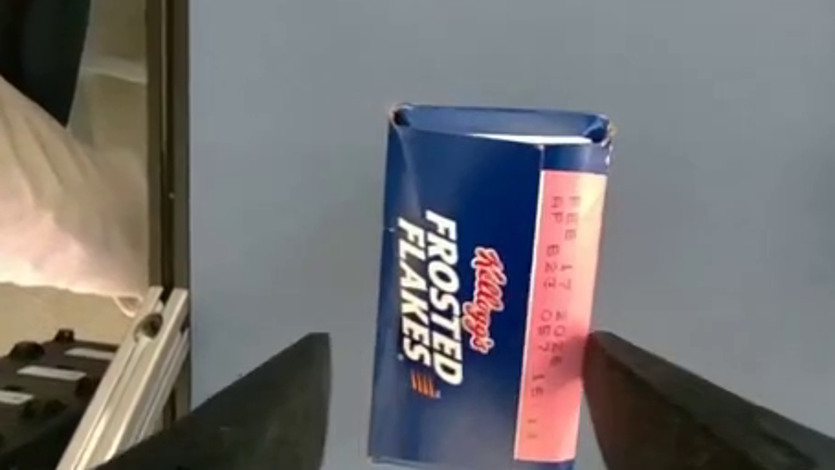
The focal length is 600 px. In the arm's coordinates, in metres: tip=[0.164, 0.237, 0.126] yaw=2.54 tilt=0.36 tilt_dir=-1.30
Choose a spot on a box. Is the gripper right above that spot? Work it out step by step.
Box: pixel (494, 171)
Where the gripper would land: (474, 365)
Offset right in the image ≈ 0.003 m
Offset up in the image ≈ 0.036 m
Image right, in the arm's axes = (cos(yaw), sin(yaw)) = (cos(2.54), sin(2.54)) = (-0.824, 0.566)
Image up, in the arm's axes = (-sin(yaw), cos(yaw)) = (-0.566, -0.824)
Move = offset right × image right + offset up × image up = 0.003 × (-0.824, 0.566) + 0.036 × (-0.566, -0.824) = (-0.023, -0.028) m
New position = tip + move = (0.164, 0.237) + (-0.023, -0.028) = (0.141, 0.209) m
Length of the move = √((-0.023)² + (-0.028)²) = 0.036 m
Lined up (within 0.02 m)? 0.036 ≥ 0.02, so no
